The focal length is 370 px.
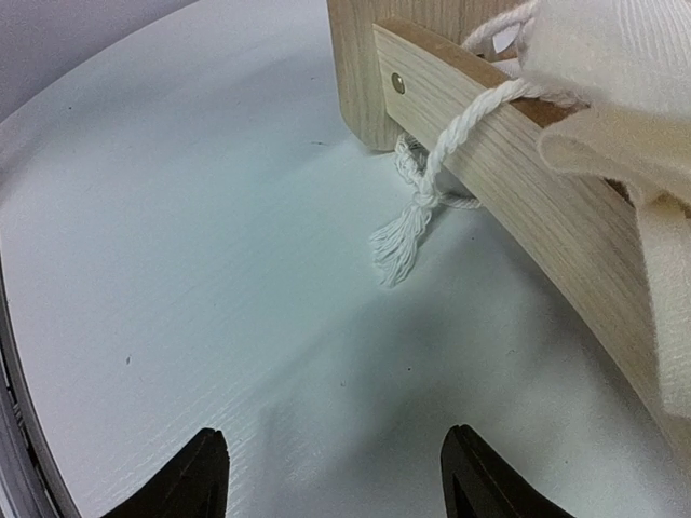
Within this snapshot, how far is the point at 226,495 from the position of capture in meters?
0.09

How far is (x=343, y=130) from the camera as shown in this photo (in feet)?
0.70

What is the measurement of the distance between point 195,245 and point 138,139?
117 millimetres

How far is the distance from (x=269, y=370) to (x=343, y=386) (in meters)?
0.03

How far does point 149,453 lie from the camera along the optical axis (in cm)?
12.6

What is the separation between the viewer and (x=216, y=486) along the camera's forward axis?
88mm

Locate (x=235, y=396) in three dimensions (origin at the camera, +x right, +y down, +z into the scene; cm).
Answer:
(-4.1, 5.5, 13.8)

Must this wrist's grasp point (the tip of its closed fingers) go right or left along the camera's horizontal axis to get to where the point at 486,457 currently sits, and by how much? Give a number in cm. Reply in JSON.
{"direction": "right", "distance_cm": 3.5}

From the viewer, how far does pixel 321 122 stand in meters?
0.22

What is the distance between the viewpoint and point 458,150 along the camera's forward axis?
0.13 meters

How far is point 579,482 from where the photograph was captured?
0.11 metres

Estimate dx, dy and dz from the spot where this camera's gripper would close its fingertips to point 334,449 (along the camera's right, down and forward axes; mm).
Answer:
(-1, 18, 32)

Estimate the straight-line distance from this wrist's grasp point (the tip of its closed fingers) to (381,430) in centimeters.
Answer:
4.0

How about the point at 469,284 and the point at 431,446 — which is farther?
the point at 469,284

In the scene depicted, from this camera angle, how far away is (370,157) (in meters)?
0.20

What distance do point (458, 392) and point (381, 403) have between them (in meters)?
0.03

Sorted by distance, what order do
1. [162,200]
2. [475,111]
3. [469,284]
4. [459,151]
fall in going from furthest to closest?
[162,200] → [469,284] → [459,151] → [475,111]

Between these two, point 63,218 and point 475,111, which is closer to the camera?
point 475,111

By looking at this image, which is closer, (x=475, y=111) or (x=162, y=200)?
(x=475, y=111)

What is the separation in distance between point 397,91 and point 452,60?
40mm

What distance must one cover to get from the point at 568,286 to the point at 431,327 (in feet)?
0.20

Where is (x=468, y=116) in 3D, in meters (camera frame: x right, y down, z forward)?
(0.042, -0.046, 0.109)

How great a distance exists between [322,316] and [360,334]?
0.02 meters

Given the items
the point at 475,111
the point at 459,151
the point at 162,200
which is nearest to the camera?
the point at 475,111

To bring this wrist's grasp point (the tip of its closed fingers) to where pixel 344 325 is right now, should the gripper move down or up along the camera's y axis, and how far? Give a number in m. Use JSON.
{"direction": "up", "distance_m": 0.025}

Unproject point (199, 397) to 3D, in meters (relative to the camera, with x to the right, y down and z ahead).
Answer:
(-0.057, 0.057, 0.138)

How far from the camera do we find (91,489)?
4.57 inches
